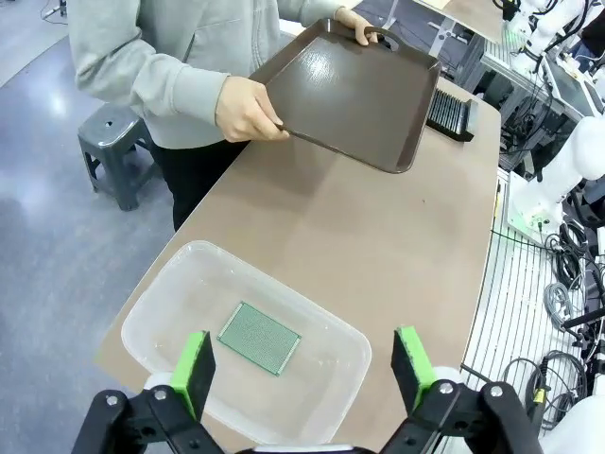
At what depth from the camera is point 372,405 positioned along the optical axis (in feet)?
1.693

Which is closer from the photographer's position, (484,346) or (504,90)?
(484,346)

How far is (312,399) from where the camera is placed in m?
0.509

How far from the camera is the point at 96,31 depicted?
37.3cm

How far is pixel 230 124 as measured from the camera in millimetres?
443

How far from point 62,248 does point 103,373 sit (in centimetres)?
63.3

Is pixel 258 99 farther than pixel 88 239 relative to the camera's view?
No

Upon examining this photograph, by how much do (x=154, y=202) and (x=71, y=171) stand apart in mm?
572

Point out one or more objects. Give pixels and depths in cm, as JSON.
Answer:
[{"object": "box", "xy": [171, 294], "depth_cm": 51.9}, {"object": "tray", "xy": [350, 90], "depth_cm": 55.4}]

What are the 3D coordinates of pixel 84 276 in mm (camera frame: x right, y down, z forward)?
(-990, 203, 1325)

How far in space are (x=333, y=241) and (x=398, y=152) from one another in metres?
0.228

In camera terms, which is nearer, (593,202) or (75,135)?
(75,135)

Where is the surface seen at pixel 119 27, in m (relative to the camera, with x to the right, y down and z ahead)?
(-0.273, -0.304, 0.393)

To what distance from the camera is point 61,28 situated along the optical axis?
86.65 inches

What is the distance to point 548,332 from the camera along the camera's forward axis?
787 millimetres

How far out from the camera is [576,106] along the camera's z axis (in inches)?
55.75

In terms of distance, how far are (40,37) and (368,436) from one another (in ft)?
12.229

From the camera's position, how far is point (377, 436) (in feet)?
1.608
